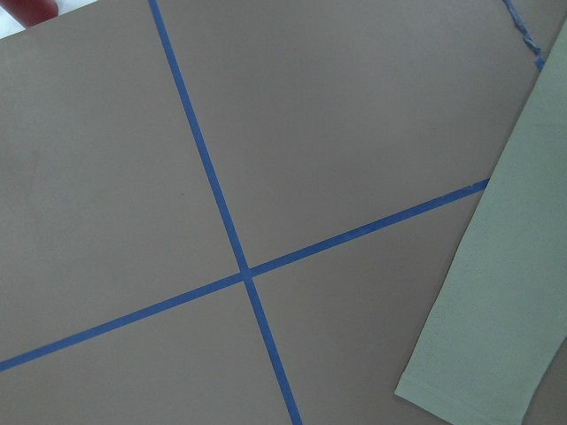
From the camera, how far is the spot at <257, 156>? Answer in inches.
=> 18.8 in
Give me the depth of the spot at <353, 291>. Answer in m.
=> 0.443 m
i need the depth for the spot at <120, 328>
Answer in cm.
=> 45.5 cm
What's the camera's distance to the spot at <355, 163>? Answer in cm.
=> 46.8 cm
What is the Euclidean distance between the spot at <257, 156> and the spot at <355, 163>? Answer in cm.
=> 11.3 cm
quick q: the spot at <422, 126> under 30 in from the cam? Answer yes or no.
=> yes
